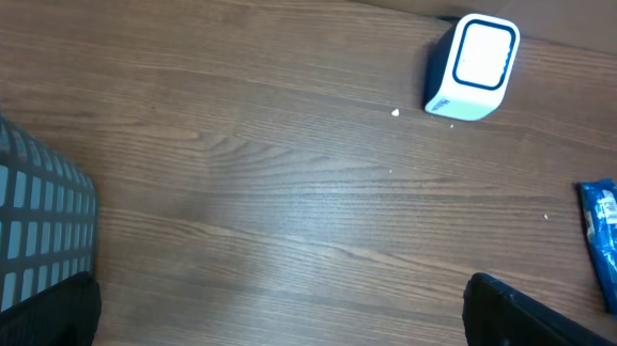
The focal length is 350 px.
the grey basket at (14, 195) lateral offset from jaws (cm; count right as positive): -18.3
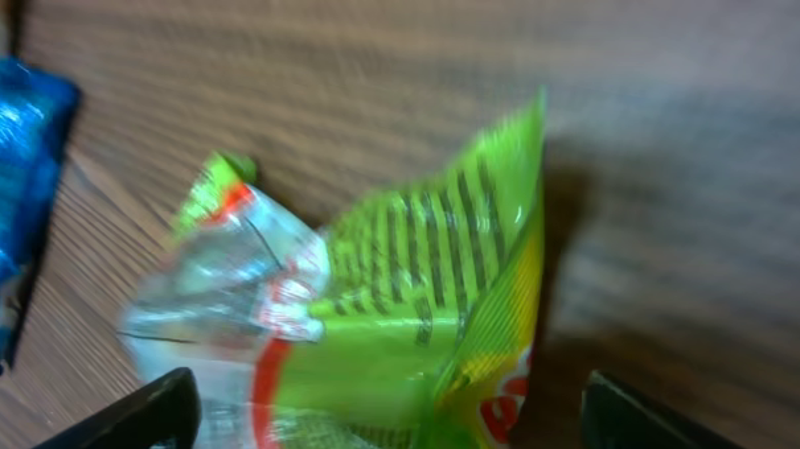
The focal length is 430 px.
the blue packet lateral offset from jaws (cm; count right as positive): -18.3
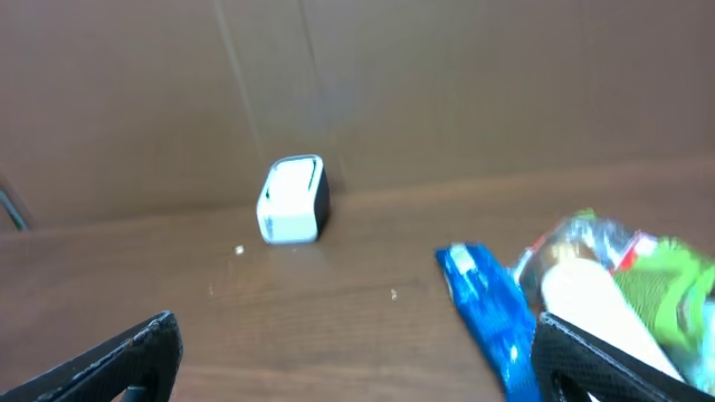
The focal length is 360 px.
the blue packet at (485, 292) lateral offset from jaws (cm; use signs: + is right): 11.6
